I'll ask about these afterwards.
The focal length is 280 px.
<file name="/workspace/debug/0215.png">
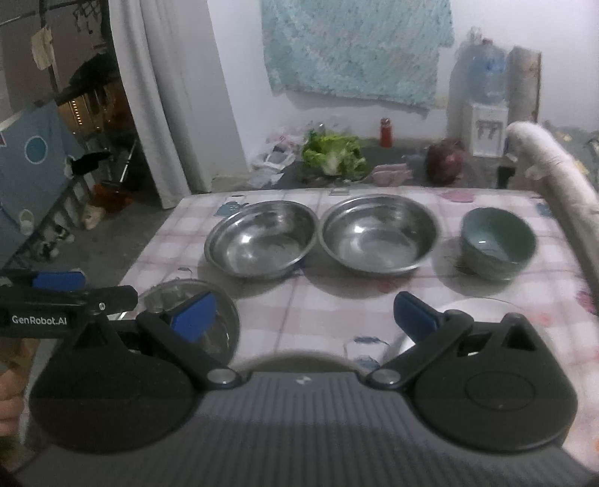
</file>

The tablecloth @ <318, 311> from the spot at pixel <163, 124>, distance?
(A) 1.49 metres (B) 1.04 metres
(A) 1.49 metres
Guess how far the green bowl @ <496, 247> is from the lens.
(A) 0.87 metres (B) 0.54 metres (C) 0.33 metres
(C) 0.33 metres
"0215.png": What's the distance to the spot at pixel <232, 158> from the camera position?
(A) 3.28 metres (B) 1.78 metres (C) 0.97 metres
(B) 1.78 metres
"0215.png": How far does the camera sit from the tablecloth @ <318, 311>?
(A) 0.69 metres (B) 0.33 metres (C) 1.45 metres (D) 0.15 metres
(B) 0.33 metres
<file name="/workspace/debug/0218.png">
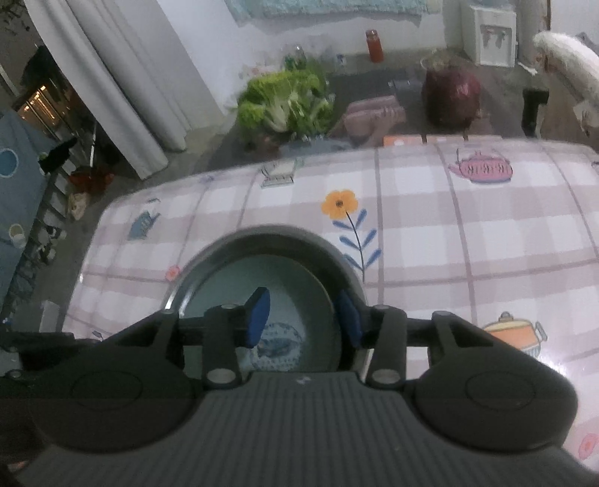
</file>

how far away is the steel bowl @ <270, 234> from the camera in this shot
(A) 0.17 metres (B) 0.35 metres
(A) 0.17 metres
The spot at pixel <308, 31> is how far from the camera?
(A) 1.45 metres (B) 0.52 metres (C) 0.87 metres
(A) 1.45 metres
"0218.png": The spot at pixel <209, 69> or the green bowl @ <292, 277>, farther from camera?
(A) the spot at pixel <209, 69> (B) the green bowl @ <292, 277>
(A) the spot at pixel <209, 69>
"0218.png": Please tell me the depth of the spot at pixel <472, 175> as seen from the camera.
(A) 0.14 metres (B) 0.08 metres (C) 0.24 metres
(C) 0.24 metres
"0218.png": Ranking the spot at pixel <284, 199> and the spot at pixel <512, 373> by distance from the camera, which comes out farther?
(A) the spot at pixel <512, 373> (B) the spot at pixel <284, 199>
(B) the spot at pixel <284, 199>
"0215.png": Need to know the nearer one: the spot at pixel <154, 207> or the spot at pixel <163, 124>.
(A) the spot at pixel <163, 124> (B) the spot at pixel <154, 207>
(A) the spot at pixel <163, 124>
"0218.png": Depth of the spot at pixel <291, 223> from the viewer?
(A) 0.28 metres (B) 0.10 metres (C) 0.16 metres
(A) 0.28 metres
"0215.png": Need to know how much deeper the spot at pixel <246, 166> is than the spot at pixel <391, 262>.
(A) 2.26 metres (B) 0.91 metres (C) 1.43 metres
(C) 1.43 metres
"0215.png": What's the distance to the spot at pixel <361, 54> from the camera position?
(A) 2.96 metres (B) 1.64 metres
(B) 1.64 metres
